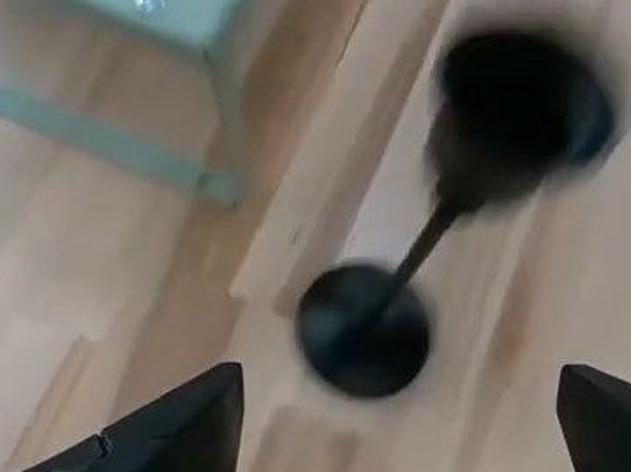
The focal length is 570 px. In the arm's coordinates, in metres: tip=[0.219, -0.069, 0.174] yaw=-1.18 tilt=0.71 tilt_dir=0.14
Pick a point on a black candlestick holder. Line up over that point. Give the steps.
Black candlestick holder: pixel (353, 324)
Spot straight below the gripper: (293, 458)
Gap right in the image ~ 0.026 m
Gap up in the image ~ 0.064 m
Image right, in the arm's axes = (cos(yaw), sin(yaw)) = (cos(-1.18), sin(-1.18)) = (0.381, -0.925)
Image up, in the arm's axes = (-sin(yaw), cos(yaw)) = (0.925, 0.381)
Move = gap right * image right + gap up * image up = 0.026 * (0.381, -0.925) + 0.064 * (0.925, 0.381) = (0.069, 0.000) m
Goal = tip + move = (0.219, -0.069) + (0.069, 0.000) = (0.288, -0.069) m
Length of the move = sqrt(0.069**2 + 0.000**2) = 0.069 m
Lined up before the move (within 0.02 m)? 0.069 >= 0.02, so no
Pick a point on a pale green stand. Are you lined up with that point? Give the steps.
Pale green stand: pixel (189, 25)
Spot straight below the gripper: (293, 458)
Gap right in the image ~ -0.051 m
Gap up in the image ~ 0.114 m
Image right, in the arm's axes = (cos(yaw), sin(yaw)) = (cos(-1.18), sin(-1.18)) = (0.381, -0.925)
Image up, in the arm's axes = (-sin(yaw), cos(yaw)) = (0.925, 0.381)
Move = gap right * image right + gap up * image up = -0.051 * (0.381, -0.925) + 0.114 * (0.925, 0.381) = (0.086, 0.091) m
Goal = tip + move = (0.219, -0.069) + (0.086, 0.091) = (0.305, 0.022) m
Length of the move = sqrt(0.086**2 + 0.091**2) = 0.125 m
Lined up (within 0.02 m)? 0.125 >= 0.02, so no
